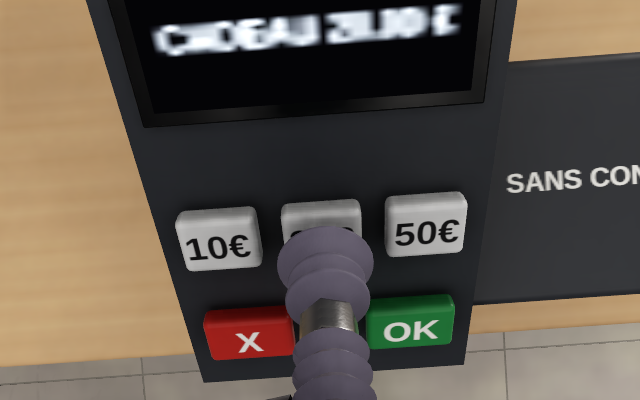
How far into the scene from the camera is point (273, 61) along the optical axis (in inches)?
4.40

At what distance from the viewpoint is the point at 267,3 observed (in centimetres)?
10.5

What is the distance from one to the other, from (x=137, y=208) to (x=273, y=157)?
0.619 ft

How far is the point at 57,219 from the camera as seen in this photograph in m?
0.289

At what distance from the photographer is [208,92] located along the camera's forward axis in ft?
0.378

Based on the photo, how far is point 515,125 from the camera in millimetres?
174

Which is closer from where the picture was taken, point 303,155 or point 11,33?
point 303,155

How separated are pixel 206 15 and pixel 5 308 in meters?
0.271

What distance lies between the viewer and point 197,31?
0.353ft

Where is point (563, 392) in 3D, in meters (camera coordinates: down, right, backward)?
(0.478, 0.604, -1.185)

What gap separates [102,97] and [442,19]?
0.238 metres

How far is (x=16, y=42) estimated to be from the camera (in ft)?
0.932

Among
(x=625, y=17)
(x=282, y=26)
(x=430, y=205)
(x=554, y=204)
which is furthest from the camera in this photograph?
(x=625, y=17)

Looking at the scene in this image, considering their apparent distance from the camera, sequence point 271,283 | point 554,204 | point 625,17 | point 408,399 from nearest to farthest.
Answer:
point 271,283
point 554,204
point 625,17
point 408,399

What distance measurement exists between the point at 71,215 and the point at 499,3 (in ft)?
0.879

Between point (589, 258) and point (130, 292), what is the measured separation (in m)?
0.245

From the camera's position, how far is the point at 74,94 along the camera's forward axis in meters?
0.285

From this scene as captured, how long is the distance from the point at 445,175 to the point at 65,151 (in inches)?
9.61

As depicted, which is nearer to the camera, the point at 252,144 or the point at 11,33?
the point at 252,144

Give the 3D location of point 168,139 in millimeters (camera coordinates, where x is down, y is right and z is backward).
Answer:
(-16, -39, -124)

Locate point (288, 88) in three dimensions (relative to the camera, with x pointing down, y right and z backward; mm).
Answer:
(-27, -8, -115)

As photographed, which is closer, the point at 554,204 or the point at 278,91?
the point at 278,91

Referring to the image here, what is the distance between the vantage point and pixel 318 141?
125 millimetres
